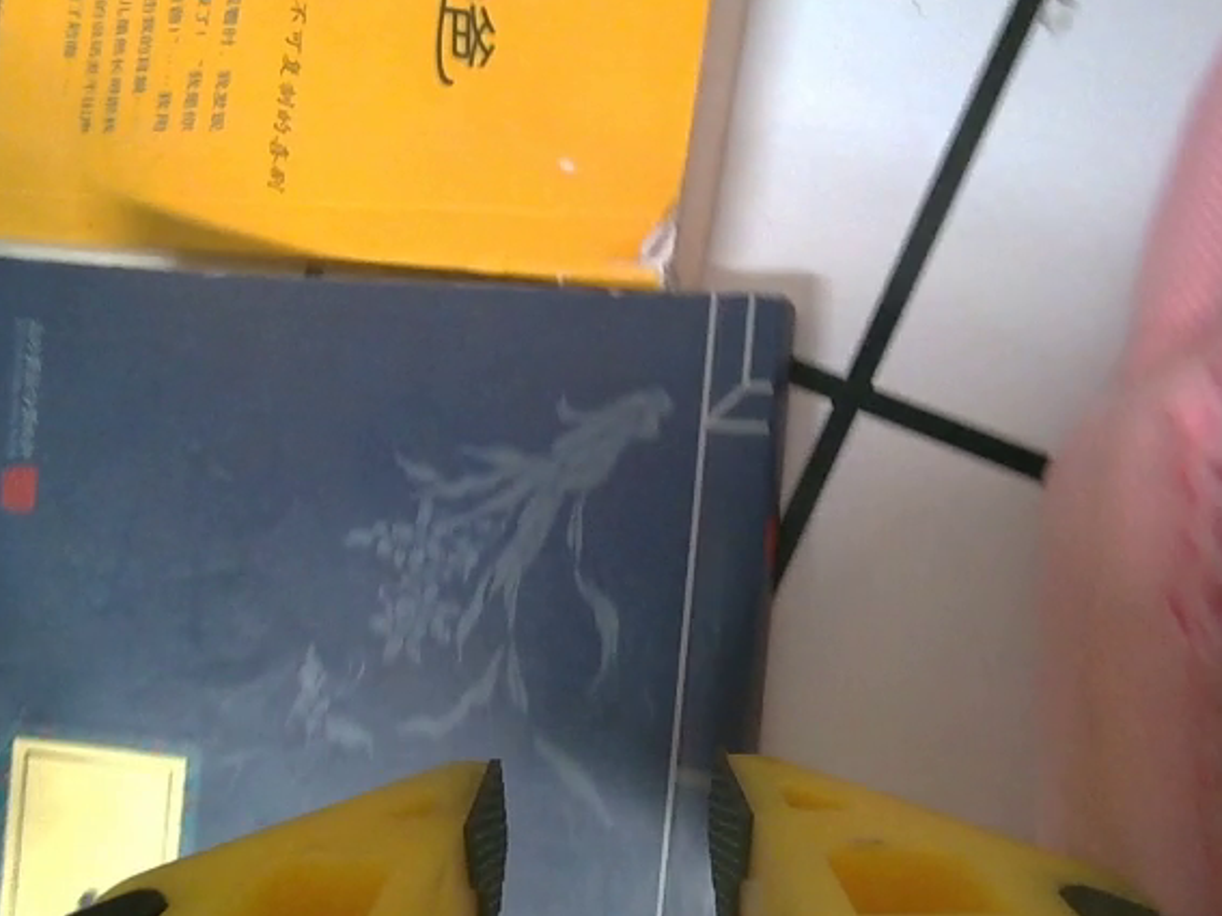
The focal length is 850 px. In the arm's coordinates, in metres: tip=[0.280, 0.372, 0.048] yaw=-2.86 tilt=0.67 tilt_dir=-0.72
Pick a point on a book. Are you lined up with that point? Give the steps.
Book: pixel (300, 544)
Where the gripper would land if it went straight down: (688, 751)
Offset right in the picture ≈ -0.057 m
Offset up in the picture ≈ 0.031 m
Picture right, in the arm's axes = (cos(yaw), sin(yaw)) = (cos(-2.86), sin(-2.86)) = (-0.961, -0.278)
Picture up, in the arm's axes = (-sin(yaw), cos(yaw)) = (0.278, -0.961)
Move = offset right · picture right + offset up · picture up = -0.057 · (-0.961, -0.278) + 0.031 · (0.278, -0.961) = (0.063, -0.014) m
Goal = tip + move = (0.280, 0.372) + (0.063, -0.014) = (0.343, 0.358) m
Distance to move = √(0.063² + (-0.014)²) = 0.065 m
Lined up (within 0.02 m)? 0.065 ≥ 0.02, so no
